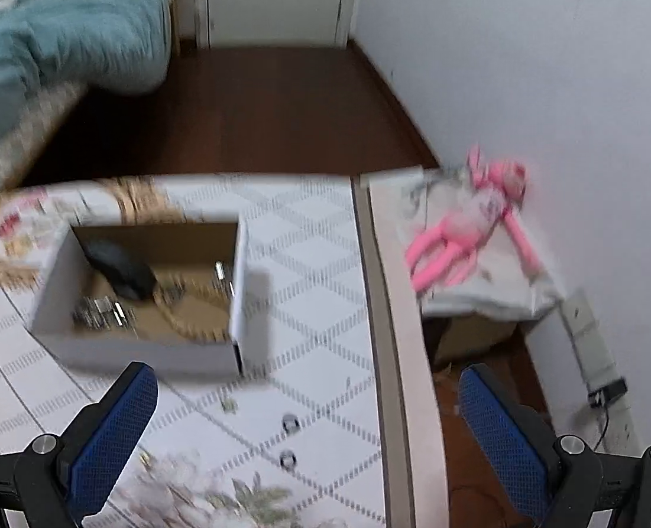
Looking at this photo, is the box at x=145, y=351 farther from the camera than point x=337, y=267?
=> No
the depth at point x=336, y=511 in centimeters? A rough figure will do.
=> Approximately 23 cm
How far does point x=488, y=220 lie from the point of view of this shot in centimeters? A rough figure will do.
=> Approximately 74 cm
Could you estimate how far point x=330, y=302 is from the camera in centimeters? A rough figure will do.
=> Approximately 35 cm
